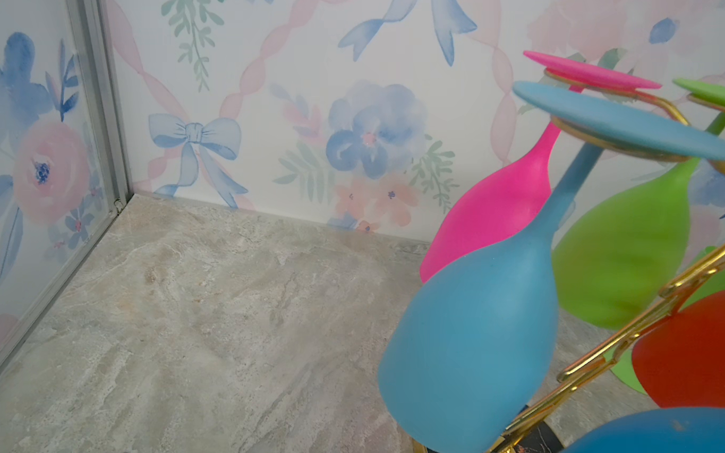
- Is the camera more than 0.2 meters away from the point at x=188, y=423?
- Yes.
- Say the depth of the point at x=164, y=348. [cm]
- 34.5 centimeters.
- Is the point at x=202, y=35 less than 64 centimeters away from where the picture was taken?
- Yes.
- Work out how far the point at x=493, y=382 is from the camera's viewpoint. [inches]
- 7.2 inches.
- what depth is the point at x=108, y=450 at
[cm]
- 25.5 centimeters.
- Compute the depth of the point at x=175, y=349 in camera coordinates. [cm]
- 34.7 centimeters.
